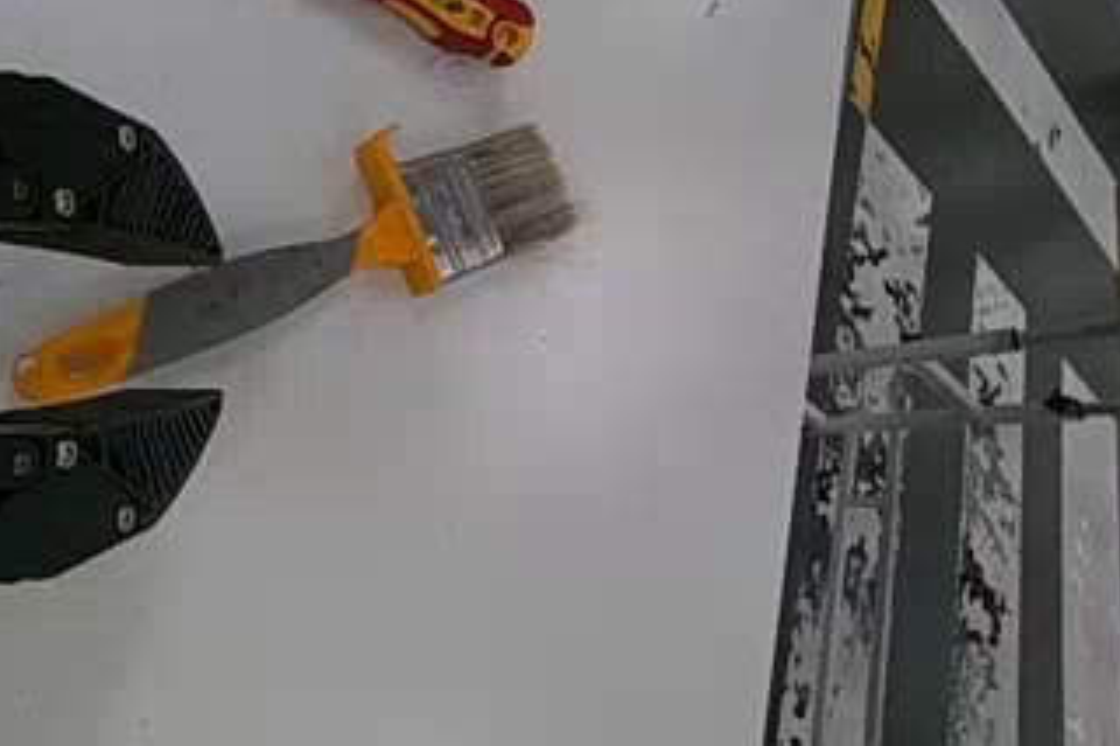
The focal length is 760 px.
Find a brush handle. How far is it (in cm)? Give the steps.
Location: (218, 302)
Opposite edges: (20, 389), (355, 245)
Span in the image = √((355 - 20)² + (389 - 245)²) = 365 px
Actual span ≈ 11.3 cm
Depth = focal length × actual span / span in the image = 760 × 11.3 / 365 = 23.5 cm
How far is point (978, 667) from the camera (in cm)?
208.6
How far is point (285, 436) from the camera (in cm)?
26.1
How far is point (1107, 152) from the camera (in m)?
3.792
